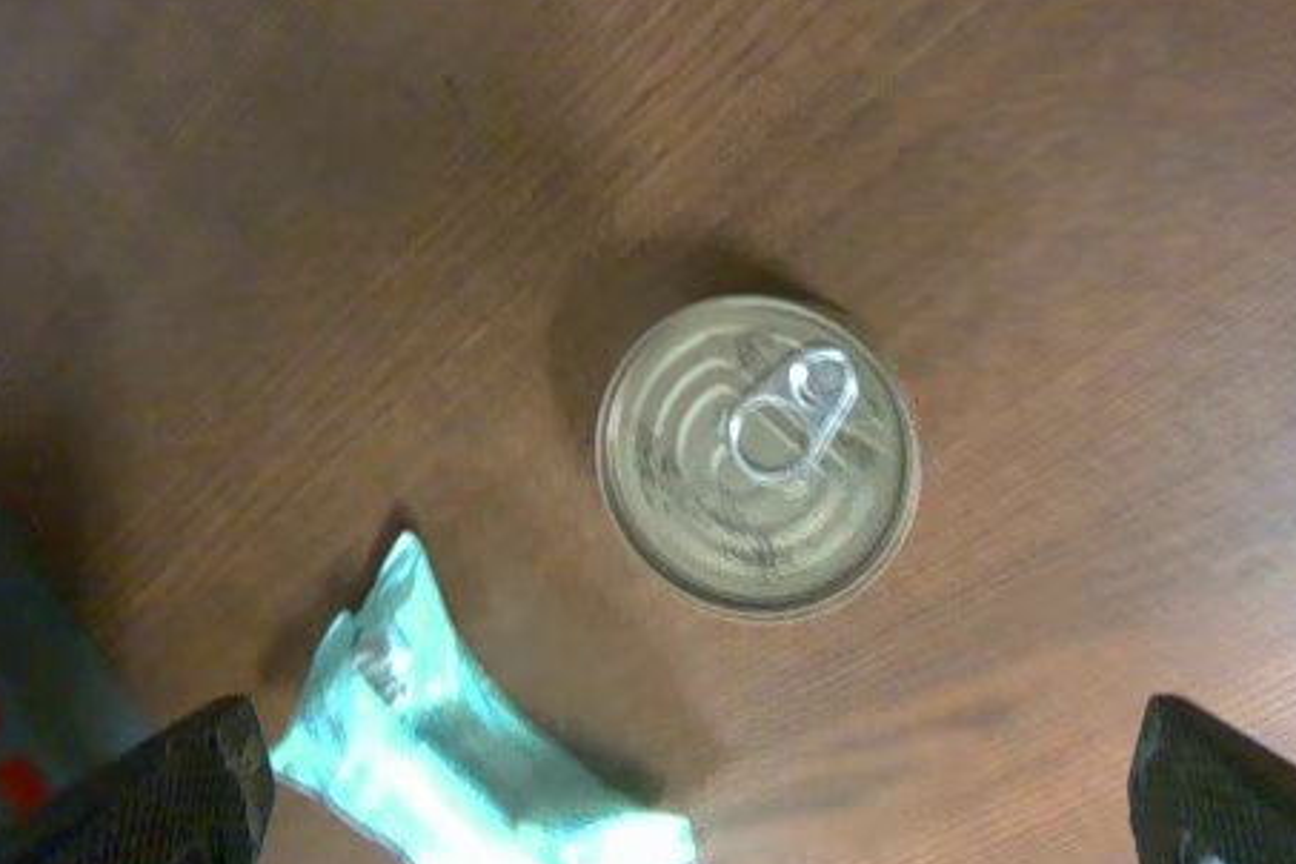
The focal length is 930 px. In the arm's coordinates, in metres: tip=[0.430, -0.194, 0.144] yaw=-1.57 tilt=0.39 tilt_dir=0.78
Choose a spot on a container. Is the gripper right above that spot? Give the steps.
Container: pixel (756, 439)
Where the gripper would land: (857, 478)
Offset right in the picture ≈ -0.024 m
Offset up in the picture ≈ 0.007 m
Picture right, in the arm's axes = (cos(yaw), sin(yaw)) = (cos(-1.57), sin(-1.57)) = (0.001, -1.000)
Picture up, in the arm's axes = (-sin(yaw), cos(yaw)) = (1.000, 0.001)
Move = offset right × picture right + offset up × picture up = -0.024 × (0.001, -1.000) + 0.007 × (1.000, 0.001) = (0.007, 0.024) m
Target = tip + move = (0.430, -0.194) + (0.007, 0.024) = (0.437, -0.170) m
Distance to move = √(0.007² + 0.024²) = 0.025 m
Lined up (within 0.02 m)? 0.025 ≥ 0.02, so no
